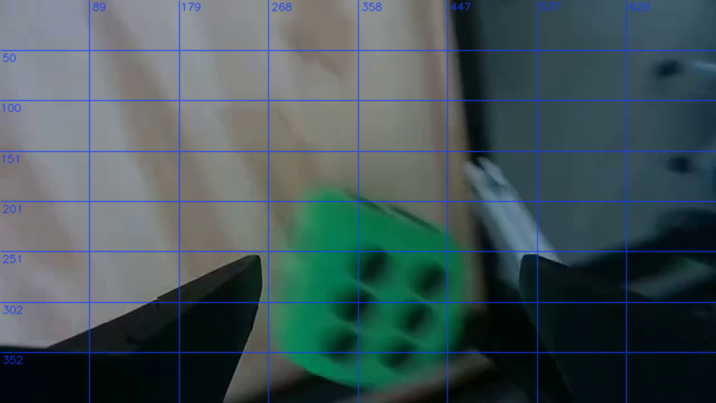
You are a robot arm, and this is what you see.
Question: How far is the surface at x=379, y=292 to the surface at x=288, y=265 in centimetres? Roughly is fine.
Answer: 9

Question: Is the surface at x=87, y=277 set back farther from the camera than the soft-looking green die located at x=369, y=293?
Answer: Yes.

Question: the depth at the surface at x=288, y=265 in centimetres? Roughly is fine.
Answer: 23

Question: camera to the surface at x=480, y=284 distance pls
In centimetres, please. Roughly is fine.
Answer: 27

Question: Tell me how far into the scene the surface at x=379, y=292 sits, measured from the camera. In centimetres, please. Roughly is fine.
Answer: 16

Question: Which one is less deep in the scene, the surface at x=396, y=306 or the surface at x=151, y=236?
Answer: surface at x=396, y=306

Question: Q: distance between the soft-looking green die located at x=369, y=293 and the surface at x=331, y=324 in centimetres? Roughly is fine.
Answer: 2

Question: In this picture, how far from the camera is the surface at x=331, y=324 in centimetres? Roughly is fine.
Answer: 15

